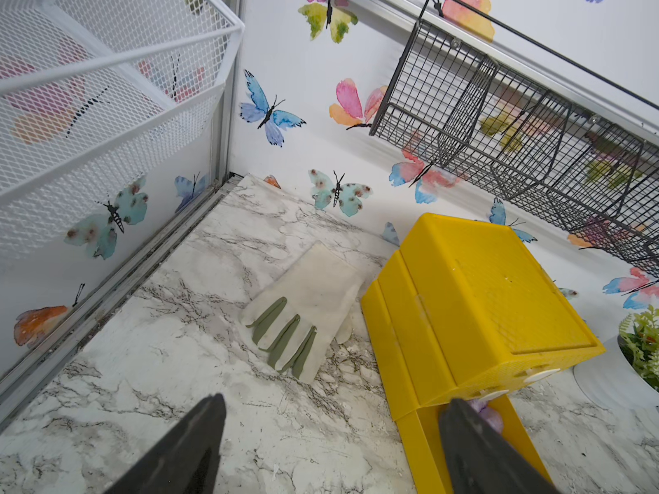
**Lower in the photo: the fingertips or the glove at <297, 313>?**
the fingertips

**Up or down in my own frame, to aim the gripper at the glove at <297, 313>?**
down

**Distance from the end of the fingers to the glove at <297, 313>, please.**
38.2 cm

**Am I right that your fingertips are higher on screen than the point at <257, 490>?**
yes

